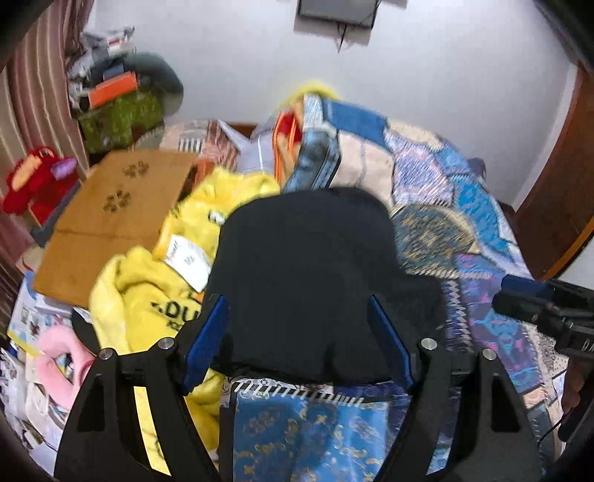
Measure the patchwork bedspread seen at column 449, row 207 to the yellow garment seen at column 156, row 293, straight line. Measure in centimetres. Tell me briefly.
I'd say 53 cm.
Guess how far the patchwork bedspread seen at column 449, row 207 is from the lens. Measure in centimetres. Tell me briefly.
I'd estimate 40 cm.
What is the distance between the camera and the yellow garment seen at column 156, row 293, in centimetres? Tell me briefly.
23 cm from the camera.
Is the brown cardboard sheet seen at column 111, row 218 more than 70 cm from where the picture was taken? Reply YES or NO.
NO.
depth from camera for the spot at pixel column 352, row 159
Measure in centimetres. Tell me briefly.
Estimated at 45 cm.
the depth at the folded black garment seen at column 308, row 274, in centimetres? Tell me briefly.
It's about 21 cm away.
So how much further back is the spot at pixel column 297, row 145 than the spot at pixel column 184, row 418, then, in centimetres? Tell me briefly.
The spot at pixel column 297, row 145 is 40 cm farther back.
